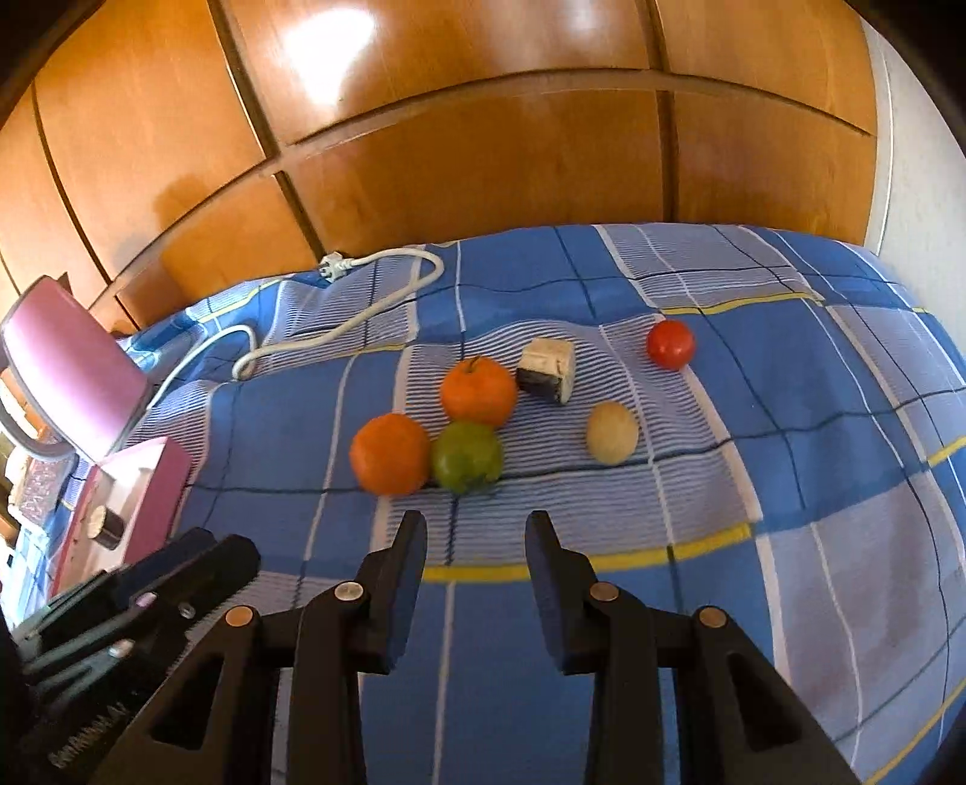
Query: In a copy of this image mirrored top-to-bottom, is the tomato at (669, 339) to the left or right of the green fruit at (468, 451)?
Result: right
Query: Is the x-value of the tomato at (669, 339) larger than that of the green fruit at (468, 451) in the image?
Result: yes
